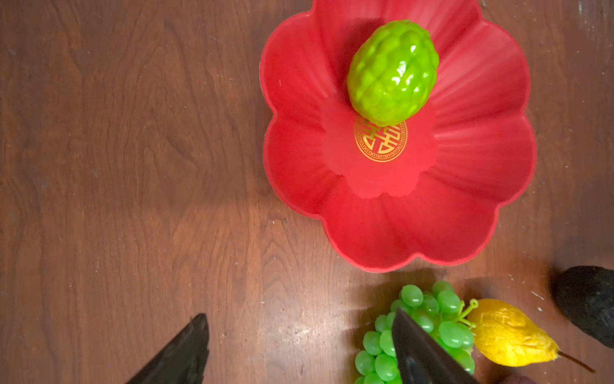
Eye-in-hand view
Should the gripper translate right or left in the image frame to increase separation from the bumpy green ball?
left
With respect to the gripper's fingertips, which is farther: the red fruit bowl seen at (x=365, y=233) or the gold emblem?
the gold emblem
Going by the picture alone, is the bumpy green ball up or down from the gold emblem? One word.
up
